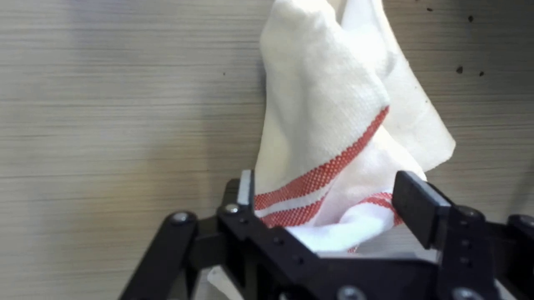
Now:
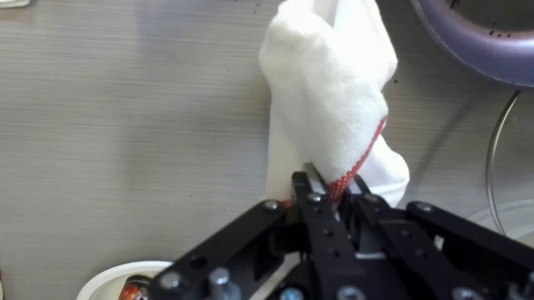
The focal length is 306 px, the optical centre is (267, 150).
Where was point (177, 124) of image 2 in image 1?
[143, 165]
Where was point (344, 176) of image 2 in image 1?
moved
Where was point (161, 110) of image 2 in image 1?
[115, 144]
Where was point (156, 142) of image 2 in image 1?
[110, 197]
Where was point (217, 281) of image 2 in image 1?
on the gripper
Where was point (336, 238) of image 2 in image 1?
on the gripper
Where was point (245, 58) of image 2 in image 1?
[246, 49]
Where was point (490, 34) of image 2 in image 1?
out of view
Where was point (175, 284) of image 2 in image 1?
on the gripper
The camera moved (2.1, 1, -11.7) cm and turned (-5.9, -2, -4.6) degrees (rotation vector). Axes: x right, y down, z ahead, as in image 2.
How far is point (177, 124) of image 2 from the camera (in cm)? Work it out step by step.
Match in image 1: (143, 165)
Lens distortion: small
Corrected for the turn = (143, 165) rotated by (5.9, 2, 4.6) degrees = (156, 124)
Parallax in x = 156 - 177 = -21 px
Pixels from centre = 156 - 267 = -111 px
Depth = (focal length * move right - pixels from centre * move ahead) / parallax = (306 * 2.1 - (-111) * (-11.7)) / (-21) = (642.6 - 1298.7) / (-21) = -656.1 / (-21) = 31.2 cm
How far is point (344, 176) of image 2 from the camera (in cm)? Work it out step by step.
Match in image 1: it moved, so can't triangulate
Depth ~ 14.3 cm
